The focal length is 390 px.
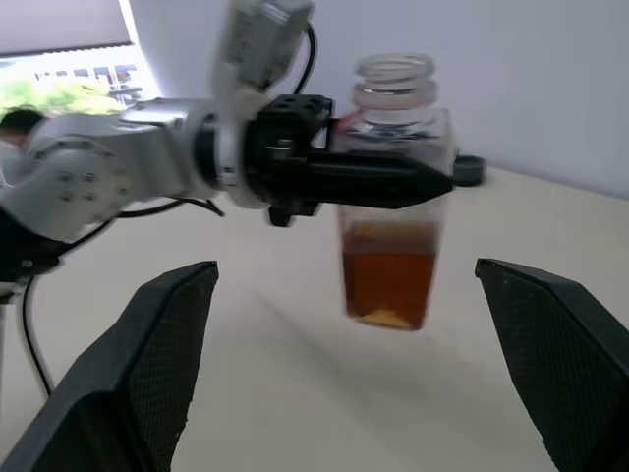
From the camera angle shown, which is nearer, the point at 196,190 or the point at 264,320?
the point at 196,190

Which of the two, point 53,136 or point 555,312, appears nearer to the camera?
point 555,312

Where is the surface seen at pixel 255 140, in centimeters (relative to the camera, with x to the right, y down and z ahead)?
(-2.9, -5.1, 20.7)

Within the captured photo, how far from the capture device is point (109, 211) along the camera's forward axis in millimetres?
239

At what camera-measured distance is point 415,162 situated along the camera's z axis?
180 mm

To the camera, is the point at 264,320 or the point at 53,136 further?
the point at 264,320

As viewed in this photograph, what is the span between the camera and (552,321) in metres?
0.071

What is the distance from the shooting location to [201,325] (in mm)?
89

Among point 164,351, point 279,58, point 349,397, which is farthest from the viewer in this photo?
point 349,397

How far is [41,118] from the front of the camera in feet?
0.807

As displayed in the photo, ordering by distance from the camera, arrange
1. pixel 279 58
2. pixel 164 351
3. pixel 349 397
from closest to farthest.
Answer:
pixel 164 351 < pixel 279 58 < pixel 349 397

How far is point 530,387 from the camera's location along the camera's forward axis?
7.9cm

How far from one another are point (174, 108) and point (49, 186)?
0.083 meters

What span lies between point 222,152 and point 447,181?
0.117m

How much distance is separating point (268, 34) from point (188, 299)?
5.72 inches

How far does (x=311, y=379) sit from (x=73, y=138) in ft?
0.782

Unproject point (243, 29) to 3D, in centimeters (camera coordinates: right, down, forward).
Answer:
(-3.1, -9.5, 17.9)

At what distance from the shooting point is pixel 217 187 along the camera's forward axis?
0.239m

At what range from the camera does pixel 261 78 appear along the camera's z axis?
0.645 ft

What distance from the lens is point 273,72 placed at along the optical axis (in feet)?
0.659

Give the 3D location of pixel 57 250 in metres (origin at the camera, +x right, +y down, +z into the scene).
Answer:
(-0.161, 0.009, 0.246)

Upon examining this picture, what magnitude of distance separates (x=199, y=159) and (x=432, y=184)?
132 millimetres

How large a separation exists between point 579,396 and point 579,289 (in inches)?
0.78
